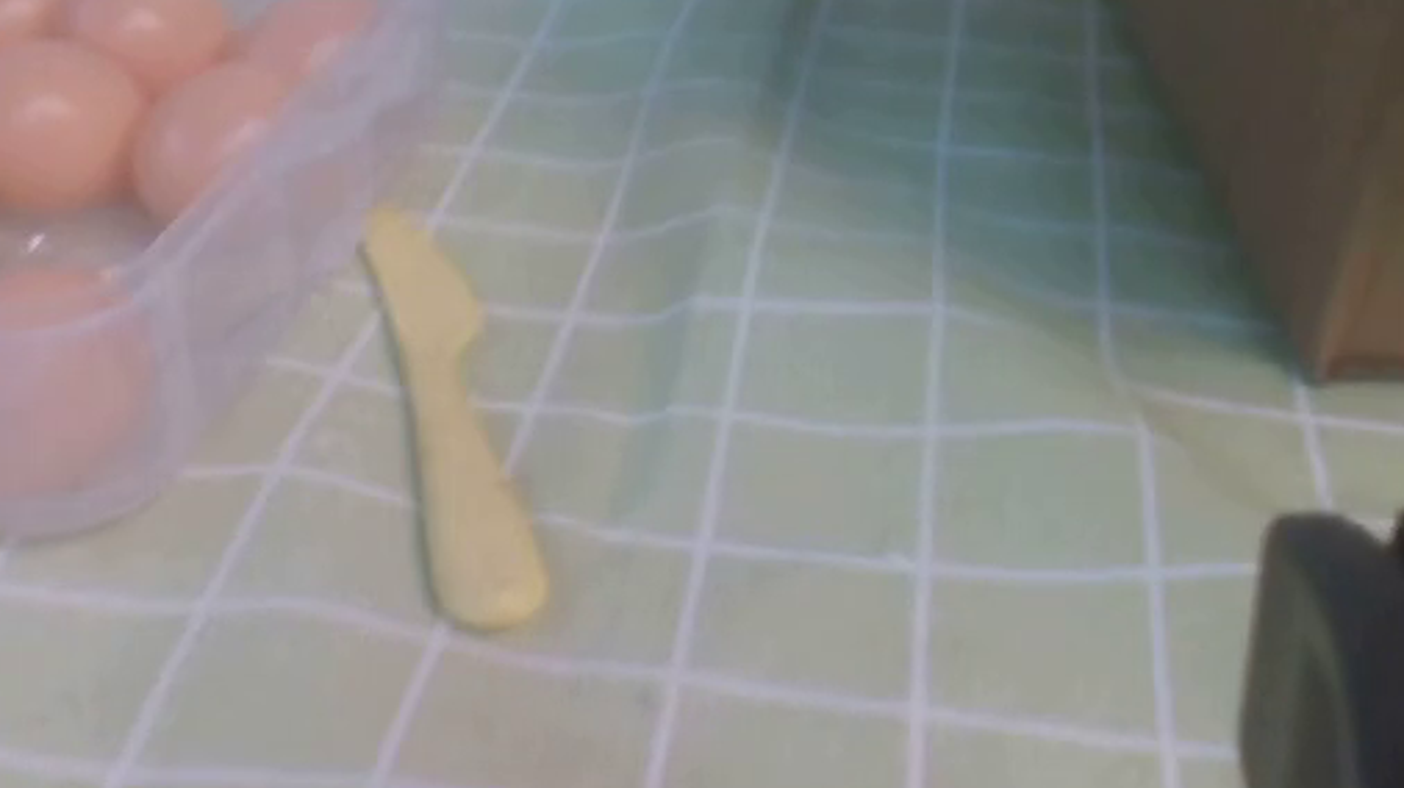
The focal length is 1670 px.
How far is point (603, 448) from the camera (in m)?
0.38
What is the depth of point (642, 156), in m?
0.49
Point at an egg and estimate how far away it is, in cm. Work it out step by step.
Pixel: (43, 117)
Edges: (23, 209), (60, 44)
Size in the image = √((60 − 23)² + (209 − 44)²) = 169 px
Physical size ≈ 4.5 cm
Distance = focal length × physical size ÷ size in the image = 1670 × 4.5 ÷ 169 = 44.5 cm
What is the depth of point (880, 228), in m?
0.46
